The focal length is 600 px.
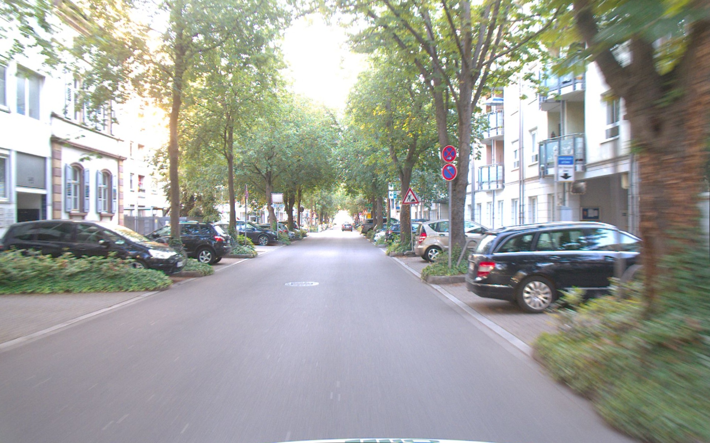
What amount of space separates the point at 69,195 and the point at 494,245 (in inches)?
759

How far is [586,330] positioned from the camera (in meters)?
6.47

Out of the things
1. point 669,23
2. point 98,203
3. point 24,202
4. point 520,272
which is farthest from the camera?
point 98,203

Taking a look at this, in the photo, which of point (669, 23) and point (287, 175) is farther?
point (287, 175)

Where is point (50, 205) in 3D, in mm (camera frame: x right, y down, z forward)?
(-11538, -437, 22226)

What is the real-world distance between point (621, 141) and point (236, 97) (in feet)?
47.2

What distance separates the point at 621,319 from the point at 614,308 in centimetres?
14

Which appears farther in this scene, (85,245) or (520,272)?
(85,245)

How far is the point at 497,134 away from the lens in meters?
34.7

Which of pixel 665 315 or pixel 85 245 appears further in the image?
pixel 85 245

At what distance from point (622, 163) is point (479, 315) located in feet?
38.9

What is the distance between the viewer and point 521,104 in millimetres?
29726

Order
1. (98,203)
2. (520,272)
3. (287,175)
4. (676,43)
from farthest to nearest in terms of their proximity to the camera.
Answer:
(287,175), (98,203), (520,272), (676,43)

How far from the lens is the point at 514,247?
10190mm

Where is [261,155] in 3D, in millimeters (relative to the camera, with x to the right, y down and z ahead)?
(-6638, -3959, 39955)

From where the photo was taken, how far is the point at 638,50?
204 inches

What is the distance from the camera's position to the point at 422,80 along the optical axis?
16.8 meters

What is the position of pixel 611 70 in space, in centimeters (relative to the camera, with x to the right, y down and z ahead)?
(234, -131, 556)

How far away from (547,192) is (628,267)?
20.8 meters

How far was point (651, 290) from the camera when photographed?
5.26m

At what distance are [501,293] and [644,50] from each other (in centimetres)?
574

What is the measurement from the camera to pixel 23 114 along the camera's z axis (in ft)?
67.4

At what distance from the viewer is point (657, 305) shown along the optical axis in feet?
17.2
